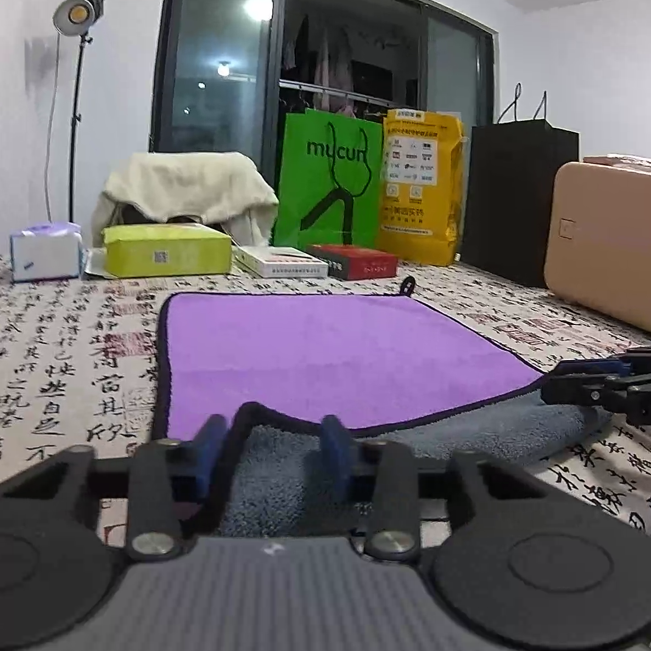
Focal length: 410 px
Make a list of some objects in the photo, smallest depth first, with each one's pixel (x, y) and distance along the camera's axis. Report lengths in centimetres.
1. white box: [50, 251]; 47.2 cm
2. yellow-green box: [156, 250]; 51.5 cm
3. white box: [267, 262]; 55.2 cm
4. red box: [345, 262]; 57.5 cm
5. black paper bag: [514, 165]; 68.2 cm
6. green paper bag: [329, 187]; 70.5 cm
7. yellow plastic package: [421, 195]; 75.0 cm

